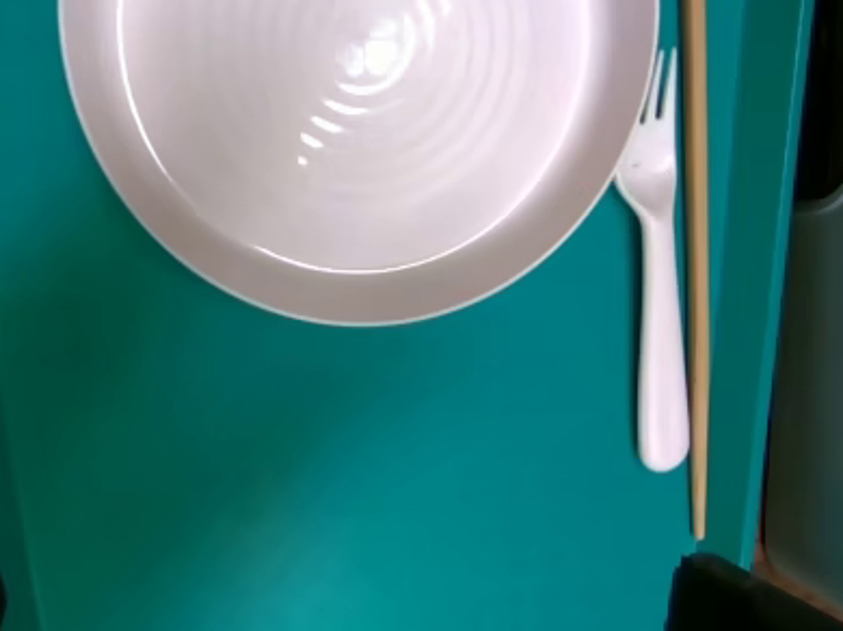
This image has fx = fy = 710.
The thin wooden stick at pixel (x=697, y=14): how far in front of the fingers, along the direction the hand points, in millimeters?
194
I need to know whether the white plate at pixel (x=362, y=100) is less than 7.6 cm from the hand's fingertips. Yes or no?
No.
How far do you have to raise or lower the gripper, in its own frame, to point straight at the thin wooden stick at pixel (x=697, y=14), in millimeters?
up by 65
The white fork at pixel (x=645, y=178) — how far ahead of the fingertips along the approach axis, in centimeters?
17.9
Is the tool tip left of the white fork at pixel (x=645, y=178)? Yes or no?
Yes.
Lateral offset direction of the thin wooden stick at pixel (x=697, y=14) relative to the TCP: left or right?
right
